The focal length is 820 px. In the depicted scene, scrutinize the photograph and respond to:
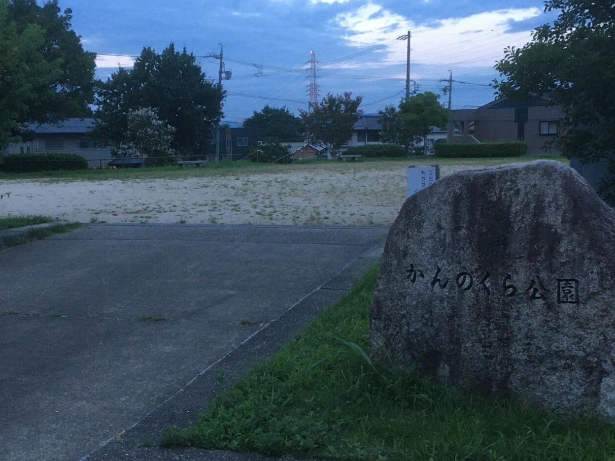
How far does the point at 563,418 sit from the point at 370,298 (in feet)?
11.0

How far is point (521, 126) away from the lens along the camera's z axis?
69.9 m

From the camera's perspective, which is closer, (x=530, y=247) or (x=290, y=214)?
(x=530, y=247)

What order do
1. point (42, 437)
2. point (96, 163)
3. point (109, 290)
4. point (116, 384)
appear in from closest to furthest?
point (42, 437), point (116, 384), point (109, 290), point (96, 163)

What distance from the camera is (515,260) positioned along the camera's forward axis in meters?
4.32

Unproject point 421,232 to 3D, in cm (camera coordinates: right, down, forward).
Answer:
(64, 1, 465)

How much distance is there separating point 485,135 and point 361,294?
6854 centimetres

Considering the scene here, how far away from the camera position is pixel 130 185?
27.0 metres

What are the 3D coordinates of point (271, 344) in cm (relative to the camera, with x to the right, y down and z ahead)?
(-28, 87, 623)

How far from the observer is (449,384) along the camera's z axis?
457 centimetres

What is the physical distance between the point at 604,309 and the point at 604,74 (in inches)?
266

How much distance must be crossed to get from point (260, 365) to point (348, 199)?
15.4 m

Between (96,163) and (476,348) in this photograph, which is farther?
(96,163)

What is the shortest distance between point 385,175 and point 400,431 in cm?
2623

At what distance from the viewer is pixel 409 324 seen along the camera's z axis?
184 inches

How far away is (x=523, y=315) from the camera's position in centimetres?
429

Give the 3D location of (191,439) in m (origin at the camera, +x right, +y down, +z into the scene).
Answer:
(-0.58, 1.04, 4.02)

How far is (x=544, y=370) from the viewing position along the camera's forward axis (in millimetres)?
4227

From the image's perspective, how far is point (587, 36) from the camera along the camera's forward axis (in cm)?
1082

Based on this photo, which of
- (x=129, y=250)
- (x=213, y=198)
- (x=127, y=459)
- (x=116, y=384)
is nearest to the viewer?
(x=127, y=459)

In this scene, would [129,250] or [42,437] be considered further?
[129,250]

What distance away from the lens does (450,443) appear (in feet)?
12.7

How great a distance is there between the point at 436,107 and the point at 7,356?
56.2 metres
